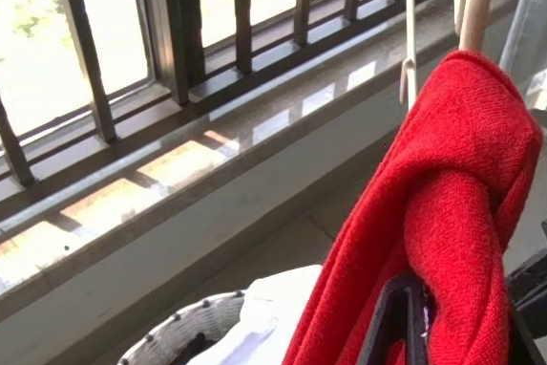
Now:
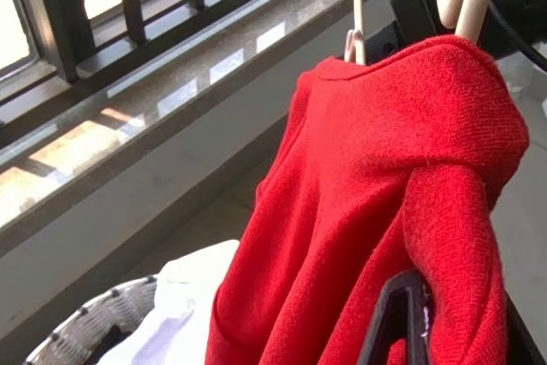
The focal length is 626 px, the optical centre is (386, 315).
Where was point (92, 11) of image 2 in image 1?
[207, 40]
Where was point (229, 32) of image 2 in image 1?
[326, 68]
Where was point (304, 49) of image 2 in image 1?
[390, 88]
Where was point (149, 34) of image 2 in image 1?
[255, 66]
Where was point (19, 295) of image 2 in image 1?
[111, 294]
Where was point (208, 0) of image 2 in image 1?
[311, 37]
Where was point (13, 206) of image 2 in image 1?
[117, 214]
